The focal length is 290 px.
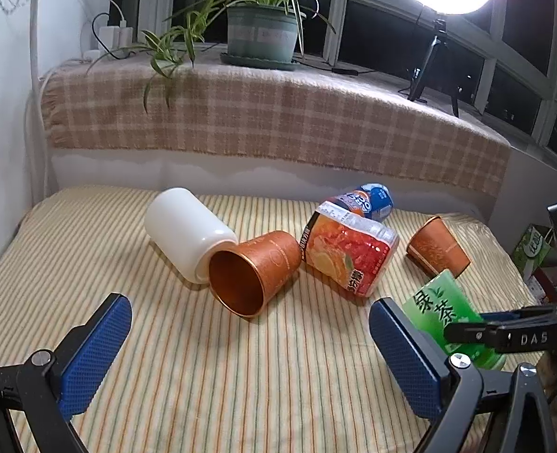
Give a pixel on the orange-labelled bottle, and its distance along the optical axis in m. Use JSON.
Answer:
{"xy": [349, 248], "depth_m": 0.287}

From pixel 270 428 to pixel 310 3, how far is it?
1238 millimetres

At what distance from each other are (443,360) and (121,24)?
2.377 feet

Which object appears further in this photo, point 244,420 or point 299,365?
point 299,365

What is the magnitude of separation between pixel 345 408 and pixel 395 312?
17.0cm

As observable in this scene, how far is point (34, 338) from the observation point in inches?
7.32

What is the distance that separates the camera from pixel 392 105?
16.03 inches

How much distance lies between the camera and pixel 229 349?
0.794 feet

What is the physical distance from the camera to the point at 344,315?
0.30 m

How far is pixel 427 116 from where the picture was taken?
0.42m

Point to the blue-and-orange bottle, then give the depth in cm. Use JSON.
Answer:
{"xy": [374, 200], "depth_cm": 39.8}

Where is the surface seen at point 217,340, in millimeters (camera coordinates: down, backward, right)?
(105, -247, -54)

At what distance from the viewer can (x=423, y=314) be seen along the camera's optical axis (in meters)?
0.24

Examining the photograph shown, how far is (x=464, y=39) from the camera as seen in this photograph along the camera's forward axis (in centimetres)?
94.6

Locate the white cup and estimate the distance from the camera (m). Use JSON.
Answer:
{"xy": [185, 232], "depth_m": 0.272}

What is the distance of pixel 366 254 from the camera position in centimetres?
27.7

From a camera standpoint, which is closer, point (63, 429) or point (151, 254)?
point (63, 429)

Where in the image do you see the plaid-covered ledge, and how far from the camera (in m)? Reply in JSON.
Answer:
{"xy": [269, 118], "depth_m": 0.404}

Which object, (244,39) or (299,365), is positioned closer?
(299,365)

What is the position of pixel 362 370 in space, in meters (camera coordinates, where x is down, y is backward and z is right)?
(0.137, -0.243, 0.083)

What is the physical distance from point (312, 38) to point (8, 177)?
1110 mm
